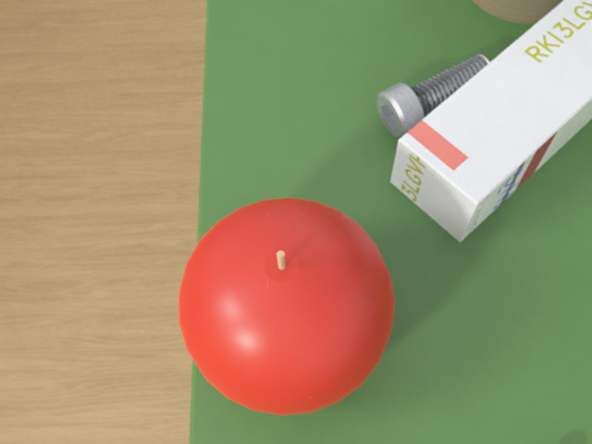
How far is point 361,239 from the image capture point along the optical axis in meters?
0.246

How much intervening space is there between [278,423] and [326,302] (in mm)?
79

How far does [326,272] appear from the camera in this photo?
9.02 inches

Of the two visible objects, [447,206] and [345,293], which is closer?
[345,293]

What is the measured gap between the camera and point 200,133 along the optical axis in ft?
3.764

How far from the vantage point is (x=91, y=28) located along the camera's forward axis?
1.256m

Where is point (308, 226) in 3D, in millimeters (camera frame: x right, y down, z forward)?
(4, 1, 238)

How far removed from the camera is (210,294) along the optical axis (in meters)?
0.232

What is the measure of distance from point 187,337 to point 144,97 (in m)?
1.000

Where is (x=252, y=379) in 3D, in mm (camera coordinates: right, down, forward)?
(-15, 53, 229)

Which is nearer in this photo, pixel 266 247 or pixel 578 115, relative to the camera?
pixel 266 247

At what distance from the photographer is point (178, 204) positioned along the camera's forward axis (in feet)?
3.571

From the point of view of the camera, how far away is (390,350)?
0.957ft

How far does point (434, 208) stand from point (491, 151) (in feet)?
0.123

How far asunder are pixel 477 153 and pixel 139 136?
3.056ft

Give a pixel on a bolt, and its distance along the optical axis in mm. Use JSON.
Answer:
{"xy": [424, 95], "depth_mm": 326}

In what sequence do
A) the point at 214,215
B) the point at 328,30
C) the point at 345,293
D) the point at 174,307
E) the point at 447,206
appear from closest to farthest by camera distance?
the point at 345,293 → the point at 447,206 → the point at 214,215 → the point at 328,30 → the point at 174,307

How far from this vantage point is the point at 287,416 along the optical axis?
281 mm
